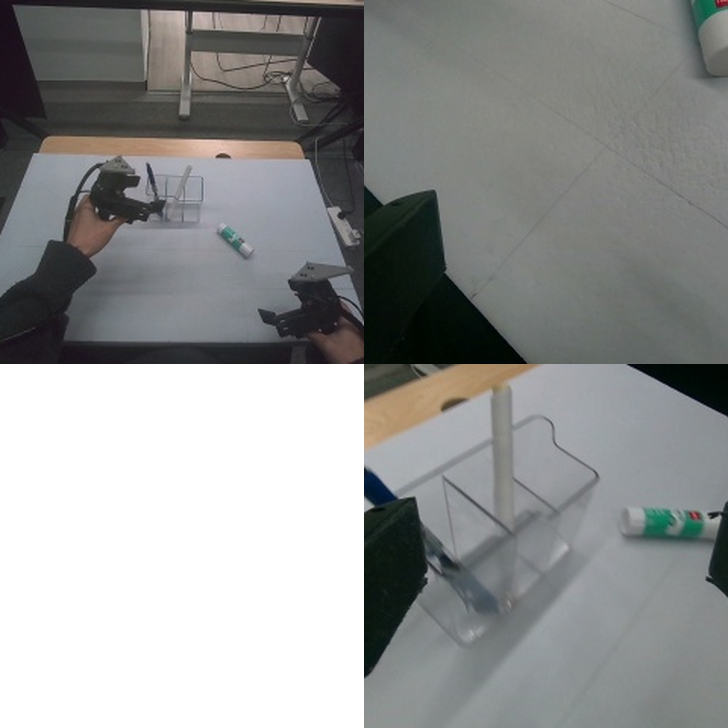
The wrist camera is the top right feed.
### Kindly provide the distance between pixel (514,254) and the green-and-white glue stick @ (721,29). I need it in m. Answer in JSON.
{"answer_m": 0.166}

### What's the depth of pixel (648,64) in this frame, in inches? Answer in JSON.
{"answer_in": 8.0}

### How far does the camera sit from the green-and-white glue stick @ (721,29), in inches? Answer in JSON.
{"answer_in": 6.8}

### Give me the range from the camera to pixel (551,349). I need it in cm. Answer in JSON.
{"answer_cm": 15.3}

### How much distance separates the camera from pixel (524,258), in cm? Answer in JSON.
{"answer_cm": 17.3}

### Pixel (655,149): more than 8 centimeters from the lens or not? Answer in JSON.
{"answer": true}

